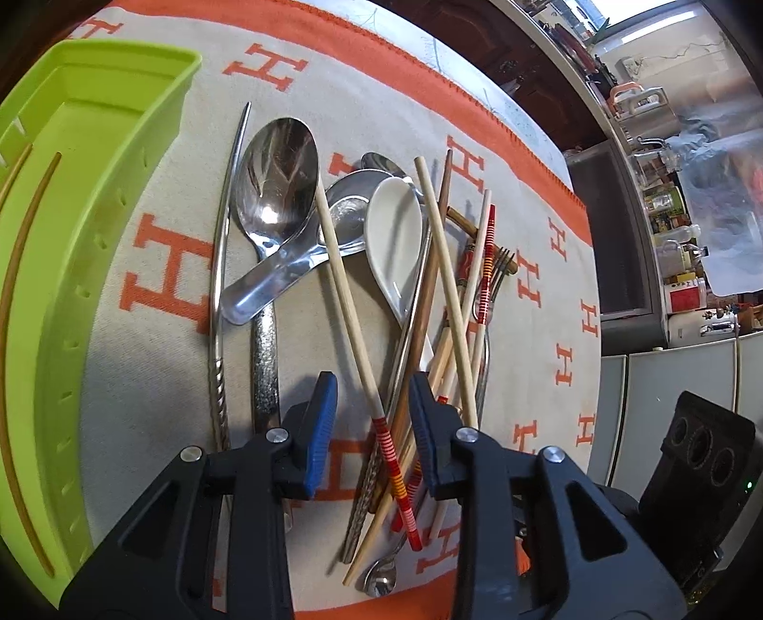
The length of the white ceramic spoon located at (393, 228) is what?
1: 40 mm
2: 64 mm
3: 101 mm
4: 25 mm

2

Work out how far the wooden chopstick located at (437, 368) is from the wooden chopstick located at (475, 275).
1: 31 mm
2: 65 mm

2

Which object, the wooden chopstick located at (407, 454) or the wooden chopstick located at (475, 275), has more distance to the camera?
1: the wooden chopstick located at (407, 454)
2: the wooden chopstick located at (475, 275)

2

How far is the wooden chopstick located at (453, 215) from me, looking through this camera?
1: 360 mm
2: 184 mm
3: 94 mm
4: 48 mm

2

